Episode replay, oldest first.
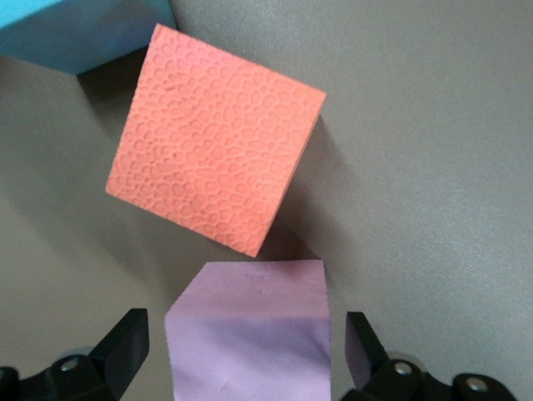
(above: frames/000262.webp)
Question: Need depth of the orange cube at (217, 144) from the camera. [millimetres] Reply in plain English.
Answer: 113 mm or so.

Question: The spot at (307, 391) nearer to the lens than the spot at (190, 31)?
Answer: Yes

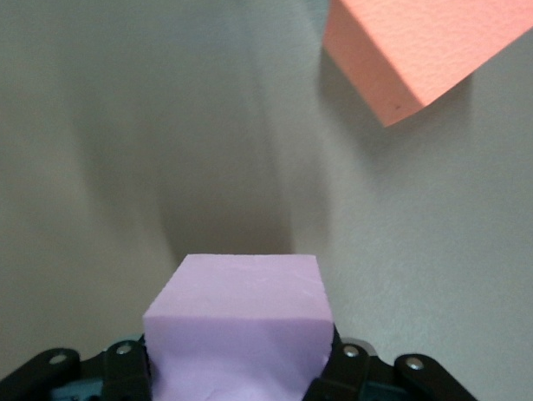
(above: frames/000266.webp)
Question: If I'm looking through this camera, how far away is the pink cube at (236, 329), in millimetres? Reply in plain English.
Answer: About 107 mm from the camera.

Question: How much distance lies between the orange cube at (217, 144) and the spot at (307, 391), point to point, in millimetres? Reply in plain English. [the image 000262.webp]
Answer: Around 95 mm, point to point.

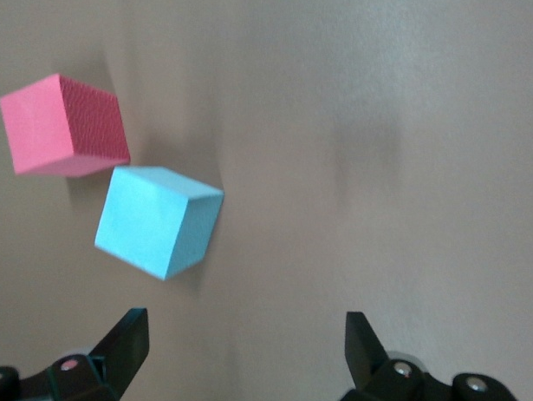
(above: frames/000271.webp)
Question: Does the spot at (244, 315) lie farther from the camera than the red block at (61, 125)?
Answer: Yes

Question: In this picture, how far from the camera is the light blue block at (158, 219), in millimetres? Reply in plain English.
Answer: 225 mm, roughly.

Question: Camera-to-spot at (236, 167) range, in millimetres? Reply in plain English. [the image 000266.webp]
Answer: The spot at (236, 167) sits about 201 mm away.

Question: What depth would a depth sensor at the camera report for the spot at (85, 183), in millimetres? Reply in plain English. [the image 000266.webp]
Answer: About 212 mm from the camera.

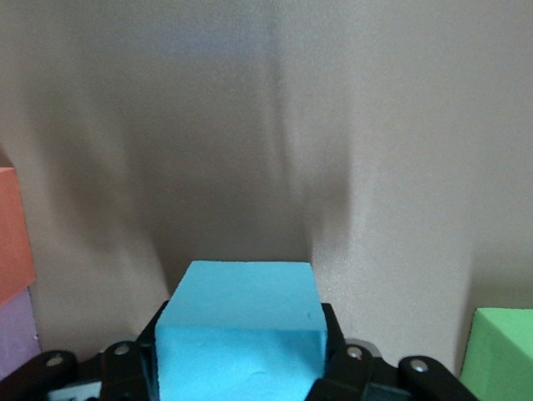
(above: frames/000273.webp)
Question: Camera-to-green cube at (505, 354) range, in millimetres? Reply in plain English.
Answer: It's roughly 161 mm from the lens.

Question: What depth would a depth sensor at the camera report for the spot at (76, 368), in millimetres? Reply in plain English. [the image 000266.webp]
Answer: Roughly 108 mm.

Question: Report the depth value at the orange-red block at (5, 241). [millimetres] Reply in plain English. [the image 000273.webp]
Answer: 156 mm, roughly.

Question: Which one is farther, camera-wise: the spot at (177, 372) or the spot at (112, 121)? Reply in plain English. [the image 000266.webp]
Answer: The spot at (112, 121), it's more distant.

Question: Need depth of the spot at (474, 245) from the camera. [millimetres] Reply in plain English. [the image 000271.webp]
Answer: About 228 mm from the camera.

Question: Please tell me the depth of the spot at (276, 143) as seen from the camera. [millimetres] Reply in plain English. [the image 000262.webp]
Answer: I'd estimate 111 mm.

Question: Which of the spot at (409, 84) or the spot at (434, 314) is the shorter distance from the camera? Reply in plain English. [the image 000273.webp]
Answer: The spot at (409, 84), I think.

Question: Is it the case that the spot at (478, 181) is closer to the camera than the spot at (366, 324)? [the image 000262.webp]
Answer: No

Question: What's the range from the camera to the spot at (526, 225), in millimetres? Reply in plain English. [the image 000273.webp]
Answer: I'd say 171 mm.

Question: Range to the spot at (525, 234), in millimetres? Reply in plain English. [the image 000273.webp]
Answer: It's roughly 173 mm from the lens.

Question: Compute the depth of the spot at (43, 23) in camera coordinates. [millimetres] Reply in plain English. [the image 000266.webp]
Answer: About 204 mm from the camera.

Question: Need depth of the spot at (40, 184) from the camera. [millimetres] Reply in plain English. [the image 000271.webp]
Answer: Estimated at 325 mm.

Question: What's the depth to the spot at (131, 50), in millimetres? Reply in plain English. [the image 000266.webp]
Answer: Around 200 mm.

